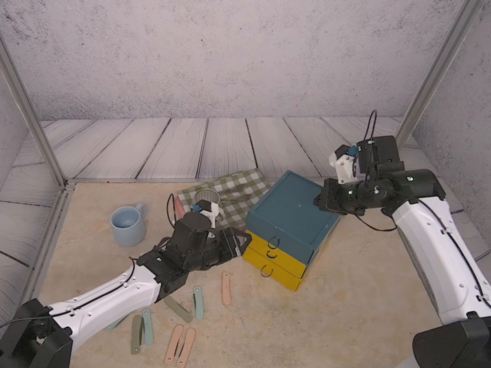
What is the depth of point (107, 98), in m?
1.028
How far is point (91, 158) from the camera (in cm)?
119.7
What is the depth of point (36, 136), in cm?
108.0
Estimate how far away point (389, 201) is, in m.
0.533
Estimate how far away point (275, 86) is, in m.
1.003
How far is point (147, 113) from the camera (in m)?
1.068
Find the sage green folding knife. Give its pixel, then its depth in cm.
(137, 321), 89.2 cm
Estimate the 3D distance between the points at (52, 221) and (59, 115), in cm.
36.3
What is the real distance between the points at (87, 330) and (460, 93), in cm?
104.5
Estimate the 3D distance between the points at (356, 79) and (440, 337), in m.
0.773
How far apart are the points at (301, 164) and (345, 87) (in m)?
0.308
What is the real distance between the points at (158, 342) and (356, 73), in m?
0.926
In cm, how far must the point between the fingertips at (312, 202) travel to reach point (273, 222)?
10.5
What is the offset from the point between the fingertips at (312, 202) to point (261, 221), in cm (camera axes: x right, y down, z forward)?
-11.3, 4.8, 4.1
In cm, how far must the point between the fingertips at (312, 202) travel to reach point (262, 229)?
13.5
